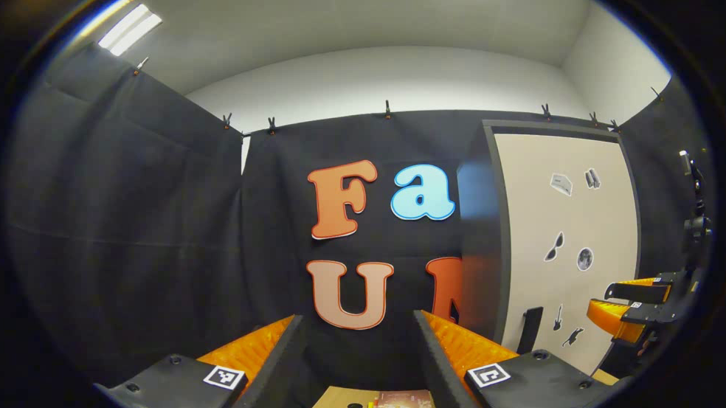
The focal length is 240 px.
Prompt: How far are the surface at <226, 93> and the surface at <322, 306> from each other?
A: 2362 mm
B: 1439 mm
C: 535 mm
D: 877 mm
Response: A

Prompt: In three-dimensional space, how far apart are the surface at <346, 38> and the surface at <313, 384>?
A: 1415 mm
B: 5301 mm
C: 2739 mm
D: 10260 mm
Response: C

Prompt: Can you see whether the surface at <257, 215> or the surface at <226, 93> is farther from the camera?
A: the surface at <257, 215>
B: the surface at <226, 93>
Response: B

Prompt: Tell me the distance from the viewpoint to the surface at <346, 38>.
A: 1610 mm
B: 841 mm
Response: A

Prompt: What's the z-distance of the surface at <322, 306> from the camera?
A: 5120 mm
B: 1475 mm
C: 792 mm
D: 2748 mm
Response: C

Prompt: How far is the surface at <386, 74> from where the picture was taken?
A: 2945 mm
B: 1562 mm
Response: B

